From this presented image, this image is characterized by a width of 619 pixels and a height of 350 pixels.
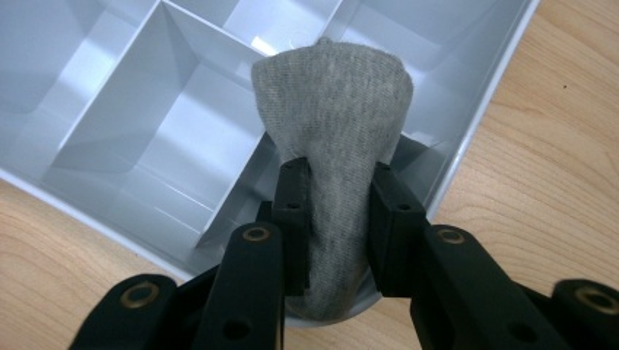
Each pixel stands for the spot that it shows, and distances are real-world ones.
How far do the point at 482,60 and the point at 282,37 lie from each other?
10.8cm

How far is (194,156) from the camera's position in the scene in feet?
0.562

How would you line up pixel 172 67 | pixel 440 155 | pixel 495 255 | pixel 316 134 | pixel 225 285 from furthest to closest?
pixel 495 255, pixel 172 67, pixel 440 155, pixel 316 134, pixel 225 285

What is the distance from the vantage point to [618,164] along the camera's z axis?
0.187m

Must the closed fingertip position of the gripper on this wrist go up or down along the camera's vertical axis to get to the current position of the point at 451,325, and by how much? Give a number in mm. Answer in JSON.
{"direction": "down", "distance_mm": 20}

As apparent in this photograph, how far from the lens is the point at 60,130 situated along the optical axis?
16.6 cm

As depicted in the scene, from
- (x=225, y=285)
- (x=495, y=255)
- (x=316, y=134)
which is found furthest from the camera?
(x=495, y=255)

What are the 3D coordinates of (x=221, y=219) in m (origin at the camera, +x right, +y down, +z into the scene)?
(-0.036, 0.018, 0.130)

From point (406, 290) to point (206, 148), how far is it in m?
0.131

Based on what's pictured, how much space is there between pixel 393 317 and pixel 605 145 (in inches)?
6.39

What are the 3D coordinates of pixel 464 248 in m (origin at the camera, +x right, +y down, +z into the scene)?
(0.031, 0.015, 0.063)

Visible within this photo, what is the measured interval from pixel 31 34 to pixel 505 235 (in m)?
0.264

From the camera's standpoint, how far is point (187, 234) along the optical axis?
131mm

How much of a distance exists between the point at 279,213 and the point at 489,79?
8.4 centimetres

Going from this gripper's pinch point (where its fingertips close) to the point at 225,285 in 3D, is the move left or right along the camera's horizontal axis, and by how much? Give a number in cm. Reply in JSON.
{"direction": "left", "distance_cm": 2.3}

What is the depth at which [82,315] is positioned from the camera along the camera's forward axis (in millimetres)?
164

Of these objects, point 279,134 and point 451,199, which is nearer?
point 279,134

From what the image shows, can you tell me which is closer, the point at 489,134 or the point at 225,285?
the point at 225,285

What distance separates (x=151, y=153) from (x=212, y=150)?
0.107ft

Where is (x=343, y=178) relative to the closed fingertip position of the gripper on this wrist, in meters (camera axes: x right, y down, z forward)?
(0.001, -0.005, -0.027)

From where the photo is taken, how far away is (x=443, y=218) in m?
0.178

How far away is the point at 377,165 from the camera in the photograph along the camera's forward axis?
0.308ft

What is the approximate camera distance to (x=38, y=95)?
0.166 metres

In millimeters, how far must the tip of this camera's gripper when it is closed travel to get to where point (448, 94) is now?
68

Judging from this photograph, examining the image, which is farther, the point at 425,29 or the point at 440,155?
the point at 425,29

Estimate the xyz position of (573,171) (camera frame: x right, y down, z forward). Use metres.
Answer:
(0.155, -0.002, 0.185)

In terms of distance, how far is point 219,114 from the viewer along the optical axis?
0.174m
